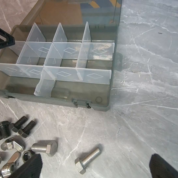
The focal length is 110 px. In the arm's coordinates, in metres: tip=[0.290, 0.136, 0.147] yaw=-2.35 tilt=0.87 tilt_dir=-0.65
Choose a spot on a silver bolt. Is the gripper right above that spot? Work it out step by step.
Silver bolt: pixel (87, 161)
Where the gripper would land: (105, 151)
Offset right in the picture ≈ -0.032 m
Offset up in the picture ≈ -0.015 m
Picture right, in the arm's axes = (cos(yaw), sin(yaw)) = (cos(-2.35), sin(-2.35)) = (-0.703, -0.711)
Picture up, in the arm's axes = (-sin(yaw), cos(yaw)) = (0.711, -0.703)
Move = offset right * picture right + offset up * picture up = -0.032 * (-0.703, -0.711) + (-0.015) * (0.711, -0.703) = (0.012, 0.033) m
Target = tip + move = (0.290, 0.136) + (0.012, 0.033) = (0.302, 0.169) m
Length of the move = sqrt(0.012^2 + 0.033^2) = 0.035 m
Lined up (within 0.02 m)? 0.035 >= 0.02, so no
